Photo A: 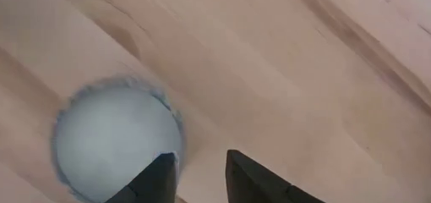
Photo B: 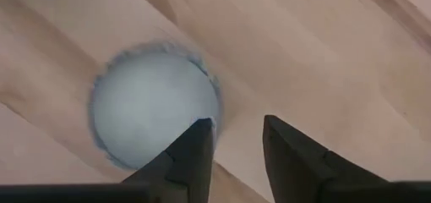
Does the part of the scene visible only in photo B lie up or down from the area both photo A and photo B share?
down
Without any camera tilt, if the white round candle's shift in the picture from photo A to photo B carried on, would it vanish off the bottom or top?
top
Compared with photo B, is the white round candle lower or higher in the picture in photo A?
lower
